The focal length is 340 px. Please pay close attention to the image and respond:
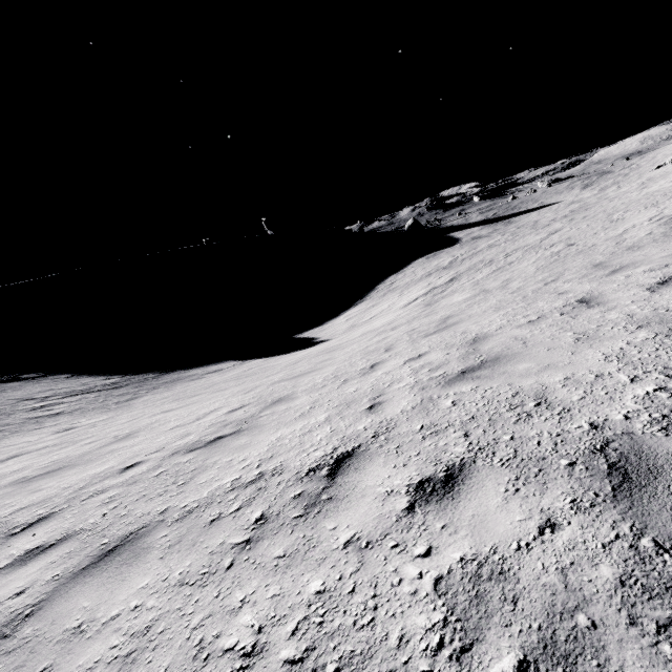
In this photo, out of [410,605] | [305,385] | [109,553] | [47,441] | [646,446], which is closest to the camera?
[410,605]

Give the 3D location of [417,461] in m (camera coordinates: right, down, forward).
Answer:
(0.70, 1.09, 2.91)

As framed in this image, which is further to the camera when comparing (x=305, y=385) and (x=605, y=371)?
(x=305, y=385)

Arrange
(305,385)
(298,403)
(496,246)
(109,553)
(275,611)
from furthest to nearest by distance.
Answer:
1. (496,246)
2. (305,385)
3. (298,403)
4. (109,553)
5. (275,611)

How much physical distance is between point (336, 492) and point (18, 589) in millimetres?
2869

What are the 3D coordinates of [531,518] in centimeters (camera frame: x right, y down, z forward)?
(115, 107, 197)

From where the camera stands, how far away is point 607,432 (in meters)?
2.50

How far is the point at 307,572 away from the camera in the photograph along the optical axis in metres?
2.11

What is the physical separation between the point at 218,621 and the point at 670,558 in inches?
92.2

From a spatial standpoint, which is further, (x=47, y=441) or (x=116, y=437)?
(x=47, y=441)

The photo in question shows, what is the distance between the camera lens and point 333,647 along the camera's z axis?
1.61 metres

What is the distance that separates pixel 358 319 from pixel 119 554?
879 inches

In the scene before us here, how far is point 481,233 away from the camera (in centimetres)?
5100

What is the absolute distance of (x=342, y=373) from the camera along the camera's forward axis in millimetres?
7734

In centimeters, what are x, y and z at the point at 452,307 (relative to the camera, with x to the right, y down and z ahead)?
(430, -107, 1245)

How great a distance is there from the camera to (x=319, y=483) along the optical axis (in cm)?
306

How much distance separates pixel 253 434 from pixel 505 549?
165 inches

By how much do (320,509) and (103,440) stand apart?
26.5 feet

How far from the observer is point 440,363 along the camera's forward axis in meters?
5.45

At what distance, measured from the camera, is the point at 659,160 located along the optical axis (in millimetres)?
39906

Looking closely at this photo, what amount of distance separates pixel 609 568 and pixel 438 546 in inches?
31.8

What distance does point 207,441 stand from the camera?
5.66 meters

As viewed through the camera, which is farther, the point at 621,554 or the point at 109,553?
the point at 109,553
